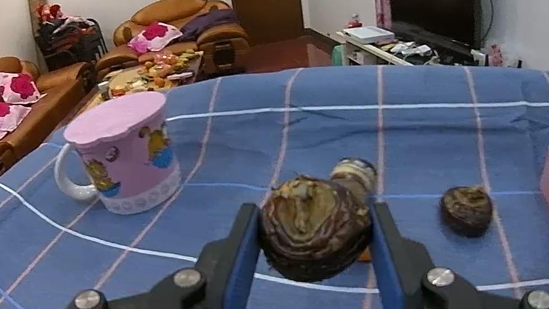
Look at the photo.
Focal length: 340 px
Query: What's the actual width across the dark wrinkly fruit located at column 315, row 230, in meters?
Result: Maybe 0.036 meters.
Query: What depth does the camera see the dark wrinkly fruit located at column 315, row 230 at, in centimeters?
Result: 10.2 centimeters, roughly.
